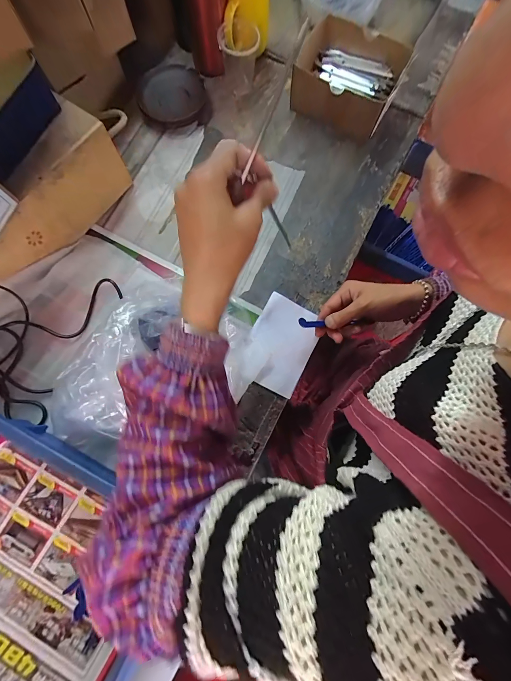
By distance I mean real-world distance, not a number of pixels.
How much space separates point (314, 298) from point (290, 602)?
360 millimetres

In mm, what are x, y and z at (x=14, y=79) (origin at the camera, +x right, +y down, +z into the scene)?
(-249, -271, 290)

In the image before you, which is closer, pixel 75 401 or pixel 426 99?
pixel 75 401

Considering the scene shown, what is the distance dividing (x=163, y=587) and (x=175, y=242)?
409mm

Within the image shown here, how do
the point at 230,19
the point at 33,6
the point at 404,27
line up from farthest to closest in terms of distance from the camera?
the point at 404,27, the point at 230,19, the point at 33,6

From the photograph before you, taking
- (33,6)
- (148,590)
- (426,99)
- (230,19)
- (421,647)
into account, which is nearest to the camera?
(421,647)

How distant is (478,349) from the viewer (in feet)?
0.573

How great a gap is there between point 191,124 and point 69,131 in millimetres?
206

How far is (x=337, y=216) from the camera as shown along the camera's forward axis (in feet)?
1.499

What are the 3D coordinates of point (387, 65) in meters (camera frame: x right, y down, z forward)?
(0.214, -0.446, 0.455)

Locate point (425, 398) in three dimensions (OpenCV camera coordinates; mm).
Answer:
(116, 40, 192)

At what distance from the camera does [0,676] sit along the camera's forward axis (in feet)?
1.016

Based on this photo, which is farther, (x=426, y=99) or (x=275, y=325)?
(x=426, y=99)

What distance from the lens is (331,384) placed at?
1.481 ft

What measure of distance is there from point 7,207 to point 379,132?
567 mm

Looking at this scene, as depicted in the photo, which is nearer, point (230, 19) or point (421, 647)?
point (421, 647)

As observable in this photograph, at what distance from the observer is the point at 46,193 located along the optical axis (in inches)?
13.80

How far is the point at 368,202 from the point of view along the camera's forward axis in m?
0.461

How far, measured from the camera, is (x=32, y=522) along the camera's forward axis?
34.2cm

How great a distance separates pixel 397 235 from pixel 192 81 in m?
0.473

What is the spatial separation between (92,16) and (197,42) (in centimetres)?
24.6

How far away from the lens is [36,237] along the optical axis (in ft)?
1.219

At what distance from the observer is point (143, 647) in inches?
6.50
